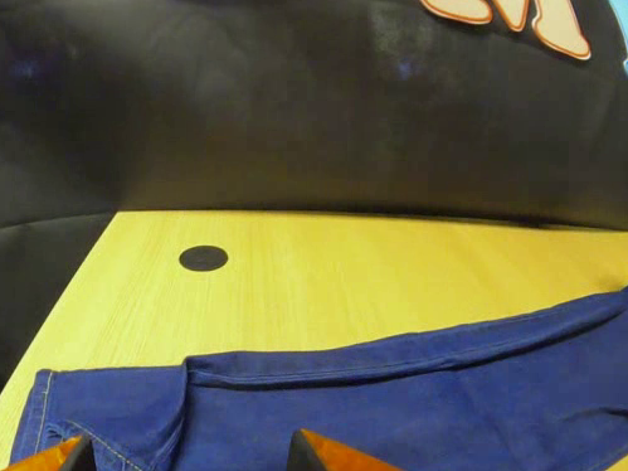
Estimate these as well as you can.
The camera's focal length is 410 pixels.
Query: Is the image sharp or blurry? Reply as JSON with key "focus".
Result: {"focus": "slightly blurry"}
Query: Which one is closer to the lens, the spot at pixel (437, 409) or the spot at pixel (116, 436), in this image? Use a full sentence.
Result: Of the spot at pixel (437, 409) and the spot at pixel (116, 436), the one in front from the camera's view is the spot at pixel (116, 436).
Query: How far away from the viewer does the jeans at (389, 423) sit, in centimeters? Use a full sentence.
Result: Looking through the camera, the jeans at (389, 423) are about 24.9 centimetres away.
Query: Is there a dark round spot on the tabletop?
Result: Yes, there is.
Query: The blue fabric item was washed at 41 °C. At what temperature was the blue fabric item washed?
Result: It was washed at 41 °C.
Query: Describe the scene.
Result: A blue denim garment lies on a light yellow wood-look table with a dark round spot on it. Behind the table is a black surface with part of some pale, orange-edged shapes at the top. Orange and black gripper tips show at the bottom edge.
